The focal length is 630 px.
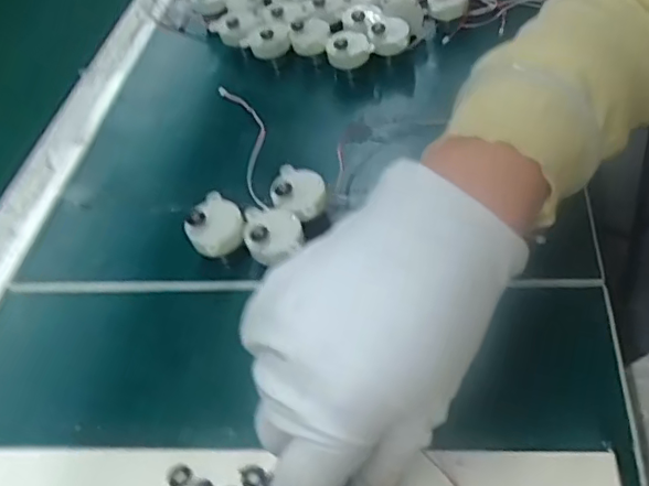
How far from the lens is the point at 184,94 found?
1.663 feet

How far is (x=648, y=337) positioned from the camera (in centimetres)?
113.3

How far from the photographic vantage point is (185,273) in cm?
38.4

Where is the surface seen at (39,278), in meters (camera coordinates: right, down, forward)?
(-0.170, 0.021, 0.398)

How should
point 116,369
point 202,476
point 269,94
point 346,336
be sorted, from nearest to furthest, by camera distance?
point 346,336 → point 202,476 → point 116,369 → point 269,94

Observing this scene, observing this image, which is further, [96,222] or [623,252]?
[623,252]

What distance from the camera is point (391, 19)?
0.469 metres

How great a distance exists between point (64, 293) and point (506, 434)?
0.264 meters

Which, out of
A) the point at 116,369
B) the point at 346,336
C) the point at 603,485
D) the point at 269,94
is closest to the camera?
the point at 346,336

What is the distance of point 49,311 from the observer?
0.382m

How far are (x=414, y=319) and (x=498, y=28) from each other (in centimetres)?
35.4

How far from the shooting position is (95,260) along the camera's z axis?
1.319 feet

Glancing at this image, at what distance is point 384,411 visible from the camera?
0.210 m

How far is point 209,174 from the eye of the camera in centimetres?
42.9

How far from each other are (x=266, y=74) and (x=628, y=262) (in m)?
0.866

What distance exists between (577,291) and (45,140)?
39.4 centimetres

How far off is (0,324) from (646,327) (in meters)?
1.100

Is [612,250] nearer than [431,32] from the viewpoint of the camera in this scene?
No

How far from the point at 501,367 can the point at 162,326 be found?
0.187 meters

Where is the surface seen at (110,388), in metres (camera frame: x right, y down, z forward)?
(-0.110, 0.075, 0.342)

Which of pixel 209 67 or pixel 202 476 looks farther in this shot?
pixel 209 67

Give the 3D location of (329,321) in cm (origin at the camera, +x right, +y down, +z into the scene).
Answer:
(0.2, 2.7, 21.8)

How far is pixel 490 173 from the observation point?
240mm
